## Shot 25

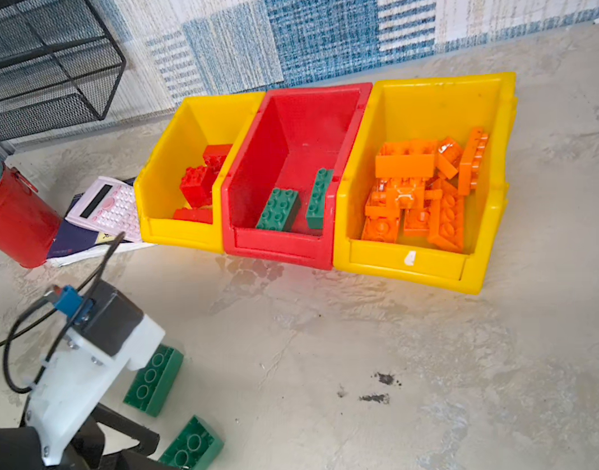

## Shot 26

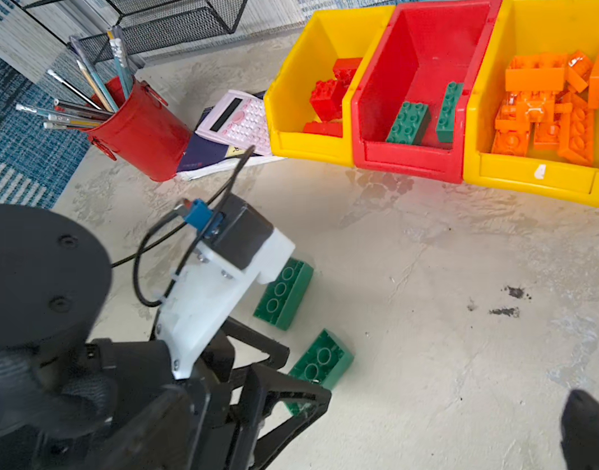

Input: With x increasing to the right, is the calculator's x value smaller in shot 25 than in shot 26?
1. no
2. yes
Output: 2. yes
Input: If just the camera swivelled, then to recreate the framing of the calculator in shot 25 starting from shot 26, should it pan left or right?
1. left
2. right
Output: 2. right
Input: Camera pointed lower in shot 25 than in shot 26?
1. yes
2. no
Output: 2. no
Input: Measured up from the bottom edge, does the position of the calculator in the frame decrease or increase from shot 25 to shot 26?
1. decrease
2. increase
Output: 2. increase
